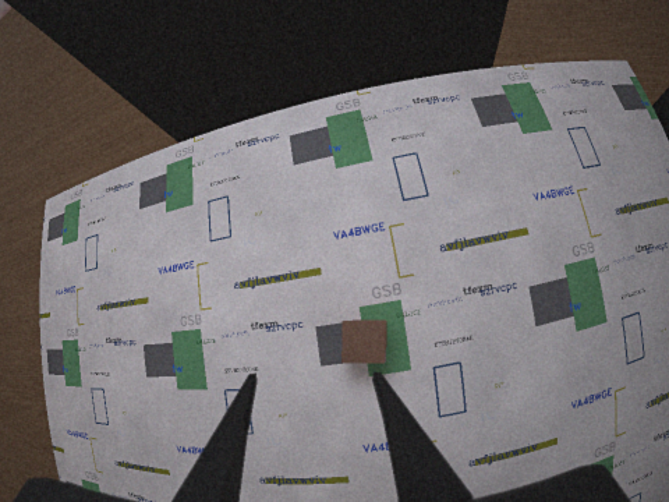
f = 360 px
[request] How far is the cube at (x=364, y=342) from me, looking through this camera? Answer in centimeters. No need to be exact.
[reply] 24
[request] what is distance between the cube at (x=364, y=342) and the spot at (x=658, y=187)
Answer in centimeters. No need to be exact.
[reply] 32
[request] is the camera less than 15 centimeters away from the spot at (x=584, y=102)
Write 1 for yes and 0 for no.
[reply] 0
